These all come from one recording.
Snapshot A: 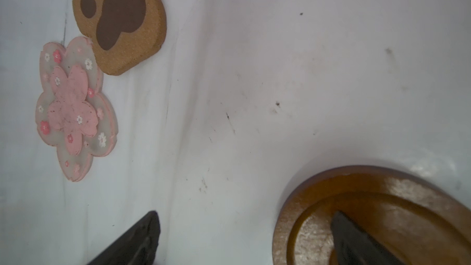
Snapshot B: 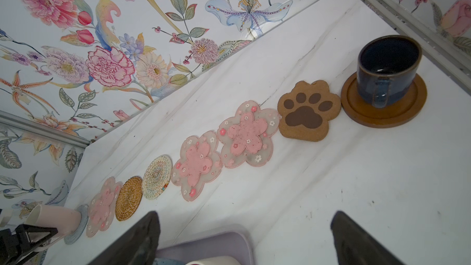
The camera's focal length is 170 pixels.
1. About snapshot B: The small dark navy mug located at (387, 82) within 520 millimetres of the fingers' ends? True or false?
true
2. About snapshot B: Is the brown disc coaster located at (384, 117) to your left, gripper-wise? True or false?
false
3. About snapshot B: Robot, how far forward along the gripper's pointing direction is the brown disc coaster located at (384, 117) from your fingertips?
The approach-axis offset between the TCP and the brown disc coaster located at (384, 117) is 174 millimetres.
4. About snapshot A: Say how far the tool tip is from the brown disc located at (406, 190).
The gap between the jaw tips and the brown disc located at (406, 190) is about 82 millimetres.
